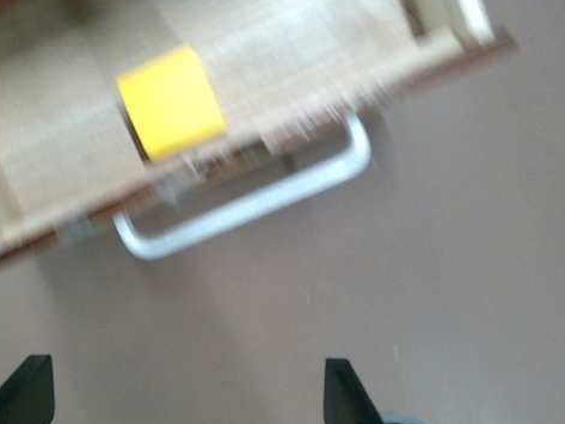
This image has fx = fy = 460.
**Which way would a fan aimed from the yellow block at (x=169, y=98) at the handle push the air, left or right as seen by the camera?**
Right

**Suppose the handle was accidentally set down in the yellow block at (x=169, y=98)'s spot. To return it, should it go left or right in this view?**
Right

